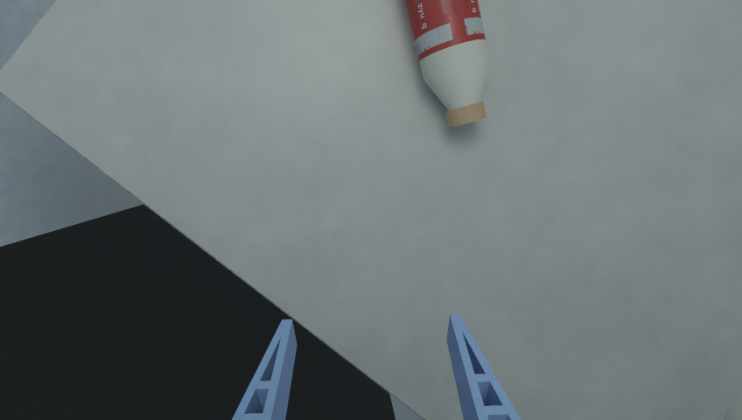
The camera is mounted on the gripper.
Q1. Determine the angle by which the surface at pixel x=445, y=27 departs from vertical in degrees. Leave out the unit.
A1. 69

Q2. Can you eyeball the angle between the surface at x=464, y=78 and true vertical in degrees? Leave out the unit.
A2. 64

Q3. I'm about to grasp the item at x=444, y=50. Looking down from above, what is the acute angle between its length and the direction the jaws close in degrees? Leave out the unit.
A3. 76

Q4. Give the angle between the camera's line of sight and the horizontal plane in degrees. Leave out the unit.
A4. 79

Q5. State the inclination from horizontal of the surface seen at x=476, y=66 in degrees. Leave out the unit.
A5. 31

